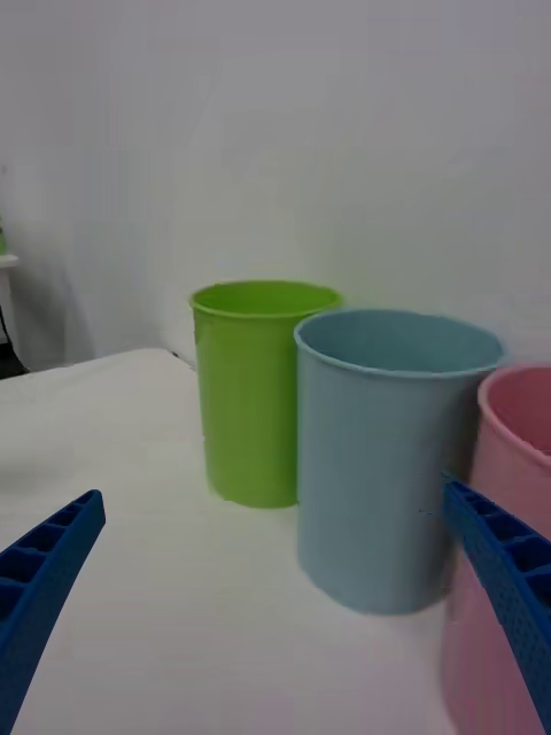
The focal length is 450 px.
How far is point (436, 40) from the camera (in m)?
0.369
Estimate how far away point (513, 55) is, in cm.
32.8
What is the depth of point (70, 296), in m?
1.416
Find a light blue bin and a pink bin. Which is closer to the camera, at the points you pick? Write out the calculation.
Light blue bin: pixel (395, 454), depth ~ 31.6 cm
Pink bin: pixel (489, 632), depth ~ 25.1 cm
Compare the depths: 25.1 < 31.6
Closer: pink bin
